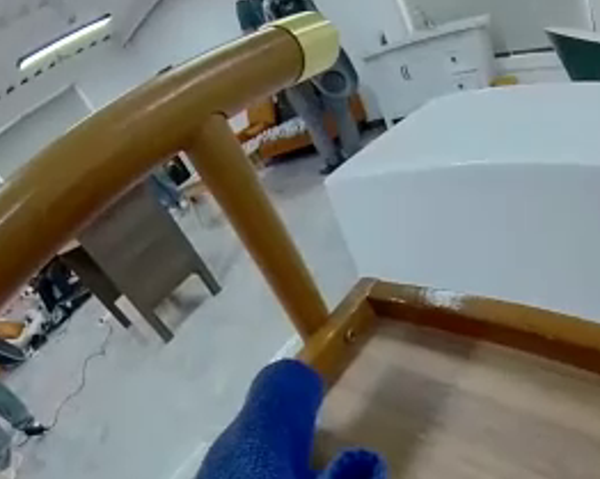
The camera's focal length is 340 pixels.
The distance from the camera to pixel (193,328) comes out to 178 centimetres.
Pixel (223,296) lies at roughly 193 centimetres from the camera.
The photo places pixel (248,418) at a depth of 10 centimetres.
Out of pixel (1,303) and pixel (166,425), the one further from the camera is pixel (166,425).
